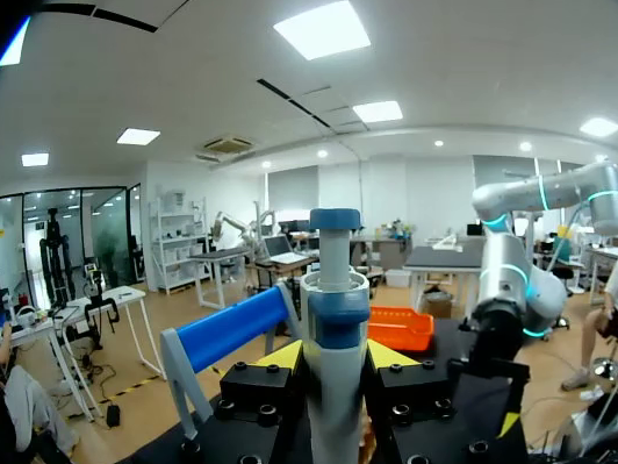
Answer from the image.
the spot at pixel (236, 201) further from lens than the white-and-blue plastic pipette seen at (333, 355)
(A) Yes
(B) No
A
For this image, determine the depth of the spot at pixel (336, 442).
(A) 7 centimeters
(B) 11 centimeters
A
The spot at pixel (446, 269) or the spot at pixel (253, 354), which one's closer?
(A) the spot at pixel (446, 269)
(B) the spot at pixel (253, 354)
A
closer to camera: the spot at pixel (210, 63) or the spot at pixel (246, 85)?
(A) the spot at pixel (246, 85)
(B) the spot at pixel (210, 63)
B
What is the distance between the camera and the spot at pixel (184, 297)?
(A) 209 centimeters
(B) 374 centimeters
B
